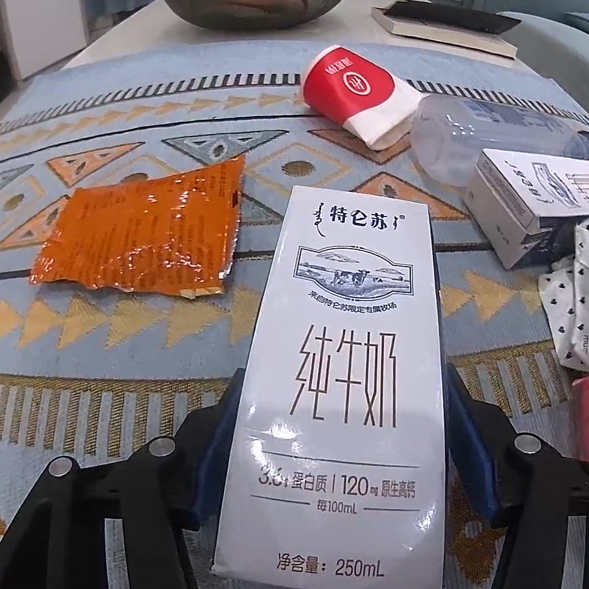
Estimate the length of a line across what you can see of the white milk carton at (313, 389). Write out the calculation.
Actual size: about 5.3 cm
Edge pixels: (242, 381), (443, 404)
Size in the image = sqrt((443 - 242)^2 + (404 - 381)^2) = 202 px
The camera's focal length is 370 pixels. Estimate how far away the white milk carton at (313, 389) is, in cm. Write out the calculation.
Depth = focal length * actual size / size in the image = 370 * 5.3 / 202 = 9.7 cm
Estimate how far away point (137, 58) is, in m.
0.31
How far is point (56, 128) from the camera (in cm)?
22.2
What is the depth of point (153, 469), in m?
0.06
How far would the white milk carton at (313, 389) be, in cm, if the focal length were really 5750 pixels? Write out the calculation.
Depth = focal length * actual size / size in the image = 5750 * 5.3 / 202 = 150.9 cm
